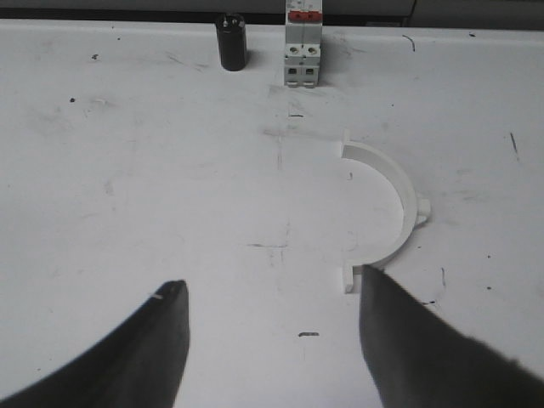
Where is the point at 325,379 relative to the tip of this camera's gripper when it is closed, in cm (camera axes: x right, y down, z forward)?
(3.8, 10.3, 18.9)

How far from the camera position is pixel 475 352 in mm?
76

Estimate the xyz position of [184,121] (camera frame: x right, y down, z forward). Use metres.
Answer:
(-0.087, -0.075, 0.427)

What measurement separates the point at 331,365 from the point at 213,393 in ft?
0.286

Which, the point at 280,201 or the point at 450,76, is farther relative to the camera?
the point at 450,76

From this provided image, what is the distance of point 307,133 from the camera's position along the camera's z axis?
16.41 inches

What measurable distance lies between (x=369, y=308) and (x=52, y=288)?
1.024 feet

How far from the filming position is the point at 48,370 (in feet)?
1.023

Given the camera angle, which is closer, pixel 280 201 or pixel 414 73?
pixel 280 201

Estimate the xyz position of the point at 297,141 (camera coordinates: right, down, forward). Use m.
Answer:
(0.028, -0.052, 0.412)

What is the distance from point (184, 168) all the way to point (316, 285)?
165 millimetres

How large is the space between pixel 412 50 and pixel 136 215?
1.130 ft

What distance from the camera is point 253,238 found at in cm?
36.2

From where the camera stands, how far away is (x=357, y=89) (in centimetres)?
44.4

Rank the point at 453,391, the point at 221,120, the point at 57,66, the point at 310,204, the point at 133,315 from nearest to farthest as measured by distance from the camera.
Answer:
the point at 453,391 → the point at 133,315 → the point at 310,204 → the point at 221,120 → the point at 57,66

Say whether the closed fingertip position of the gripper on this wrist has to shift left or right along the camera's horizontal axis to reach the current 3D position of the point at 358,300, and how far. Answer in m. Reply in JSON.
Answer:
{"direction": "right", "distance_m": 0.068}

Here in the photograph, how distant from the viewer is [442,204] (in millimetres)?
375

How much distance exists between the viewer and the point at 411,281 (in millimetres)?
341

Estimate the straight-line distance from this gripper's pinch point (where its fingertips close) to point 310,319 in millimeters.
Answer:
223

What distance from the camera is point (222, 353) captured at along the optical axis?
1.037 feet

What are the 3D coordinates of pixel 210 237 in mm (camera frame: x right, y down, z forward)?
(-51, 38, 363)

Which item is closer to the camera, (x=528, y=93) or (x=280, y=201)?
(x=280, y=201)

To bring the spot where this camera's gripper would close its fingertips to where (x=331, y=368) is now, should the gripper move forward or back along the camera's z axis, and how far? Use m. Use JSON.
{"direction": "forward", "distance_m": 0.193}

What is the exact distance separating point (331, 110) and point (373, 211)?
119 mm

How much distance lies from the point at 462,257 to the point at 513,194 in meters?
0.084

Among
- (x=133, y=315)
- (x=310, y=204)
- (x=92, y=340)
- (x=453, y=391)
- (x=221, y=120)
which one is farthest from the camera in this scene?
(x=221, y=120)

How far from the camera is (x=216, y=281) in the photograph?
0.343 m
